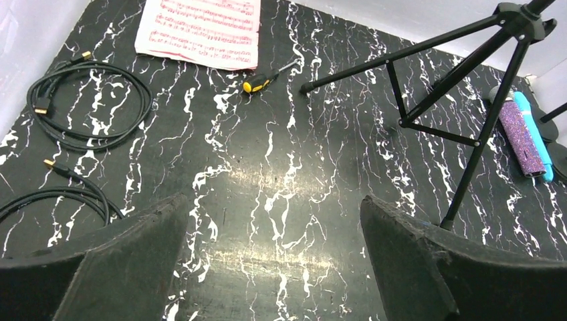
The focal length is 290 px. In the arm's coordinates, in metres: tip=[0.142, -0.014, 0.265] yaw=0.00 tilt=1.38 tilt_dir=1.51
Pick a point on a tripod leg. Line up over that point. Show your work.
Tripod leg: at (489, 21)
Spot straight below the gripper: (215, 267)
Error right in the picture ≈ 0.297 m
Error up in the picture ≈ 0.286 m
Picture right, in the arm's axes = (cos(yaw), sin(yaw)) = (cos(0.00), sin(0.00)) = (1.000, 0.000)
Picture up, in the arm's axes = (-sin(yaw), cos(yaw)) = (0.000, 1.000)
Move = error right × picture right + error up × picture up = 0.297 × (1.000, 0.000) + 0.286 × (0.000, 1.000) = (0.297, 0.286) m
Target = tip + move = (0.142, -0.014) + (0.297, 0.286) = (0.439, 0.272) m
Length of the move = √(0.297² + 0.286²) = 0.412 m
Already lined up (within 0.02 m)? 0.412 ≥ 0.02, so no
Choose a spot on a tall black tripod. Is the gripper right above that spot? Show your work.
Tall black tripod: at (518, 18)
Spot straight below the gripper: (215, 267)
Error right in the picture ≈ 0.318 m
Error up in the picture ≈ 0.276 m
Picture right, in the arm's axes = (cos(yaw), sin(yaw)) = (cos(0.00), sin(0.00)) = (1.000, 0.000)
Picture up, in the arm's axes = (-sin(yaw), cos(yaw)) = (0.000, 1.000)
Move = error right × picture right + error up × picture up = 0.318 × (1.000, 0.000) + 0.276 × (0.000, 1.000) = (0.318, 0.276) m
Target = tip + move = (0.142, -0.014) + (0.318, 0.276) = (0.460, 0.262) m
Length of the move = √(0.318² + 0.276²) = 0.421 m
Lined up (within 0.02 m)? 0.421 ≥ 0.02, so no
